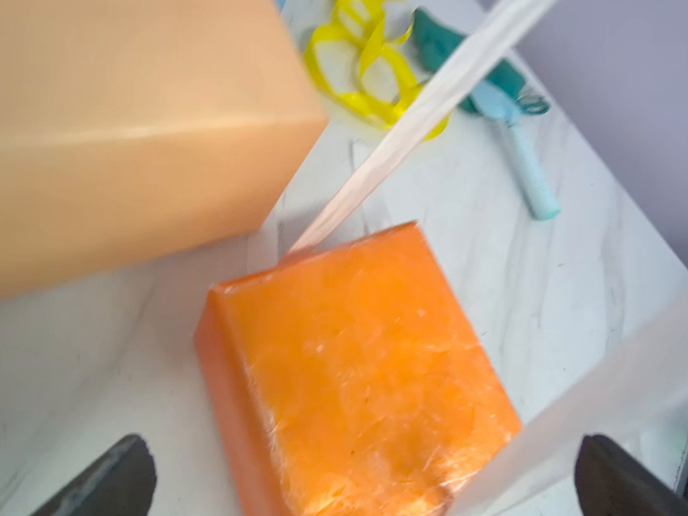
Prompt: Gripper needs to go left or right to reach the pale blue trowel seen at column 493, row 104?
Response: right

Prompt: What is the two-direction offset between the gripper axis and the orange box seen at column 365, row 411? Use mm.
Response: 3 mm left, then 81 mm down

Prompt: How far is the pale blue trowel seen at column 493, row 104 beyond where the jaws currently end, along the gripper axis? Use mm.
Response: 424 mm

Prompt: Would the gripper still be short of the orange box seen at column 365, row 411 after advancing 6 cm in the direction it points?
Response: yep

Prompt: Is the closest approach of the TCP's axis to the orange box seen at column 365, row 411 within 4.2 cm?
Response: nope

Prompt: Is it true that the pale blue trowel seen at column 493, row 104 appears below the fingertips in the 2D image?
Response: nope

